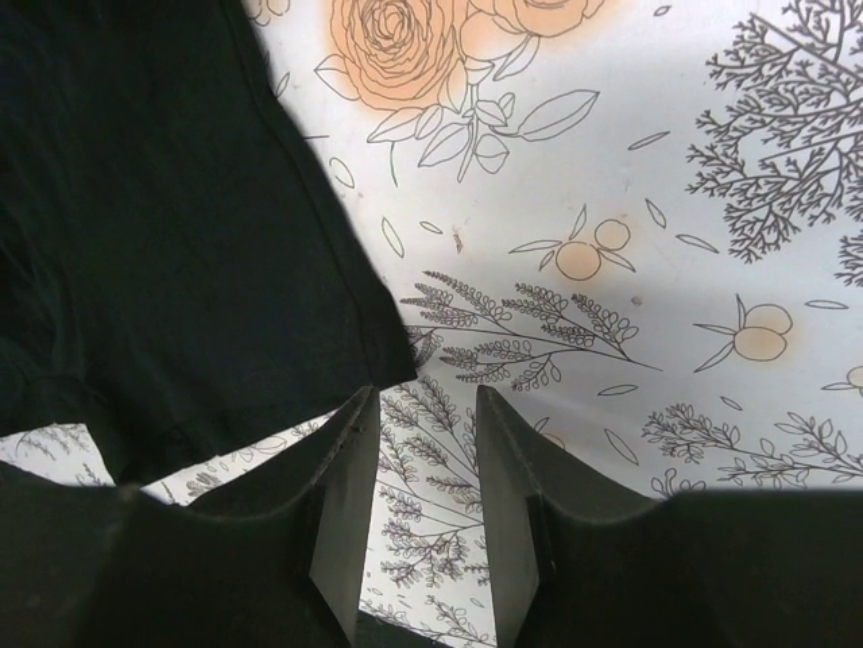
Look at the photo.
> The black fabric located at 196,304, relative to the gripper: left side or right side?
Left
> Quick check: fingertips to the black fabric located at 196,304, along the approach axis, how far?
~5.6 centimeters
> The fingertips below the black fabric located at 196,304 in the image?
Yes
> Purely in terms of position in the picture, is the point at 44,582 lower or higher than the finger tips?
Lower
